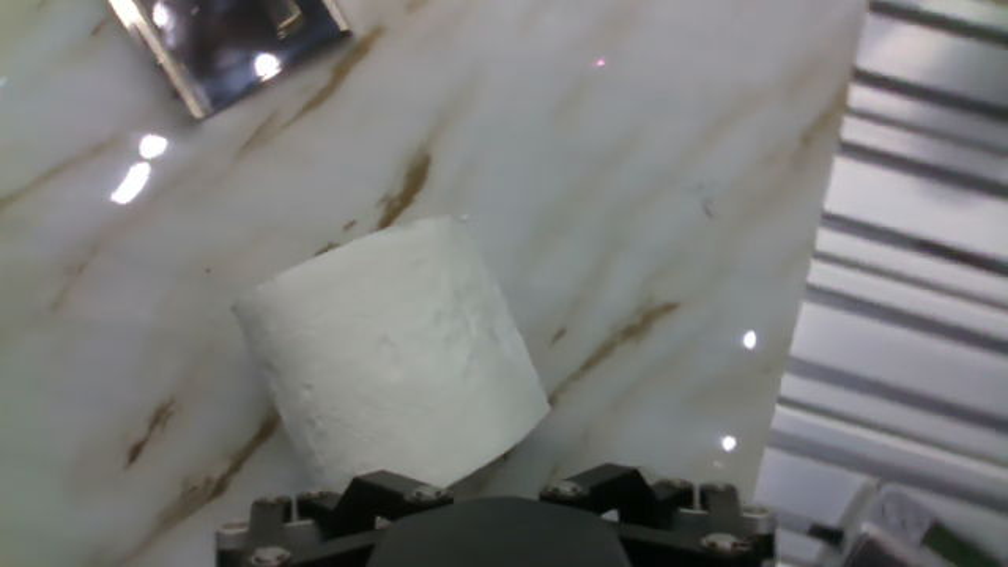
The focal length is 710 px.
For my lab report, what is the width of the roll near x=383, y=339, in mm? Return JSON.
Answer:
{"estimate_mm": 111}
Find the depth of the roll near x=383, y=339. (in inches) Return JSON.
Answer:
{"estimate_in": 11.3}
